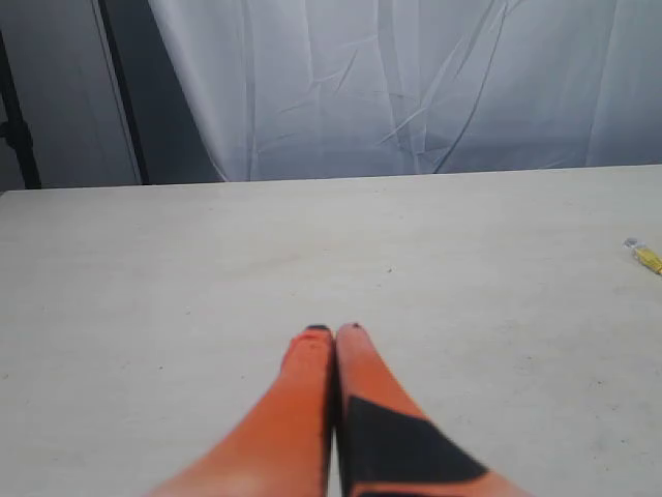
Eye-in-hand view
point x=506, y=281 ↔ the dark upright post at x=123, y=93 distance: 81.8 cm.
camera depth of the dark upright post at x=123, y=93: 98.6 cm.
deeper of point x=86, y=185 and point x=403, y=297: Point x=86, y=185.
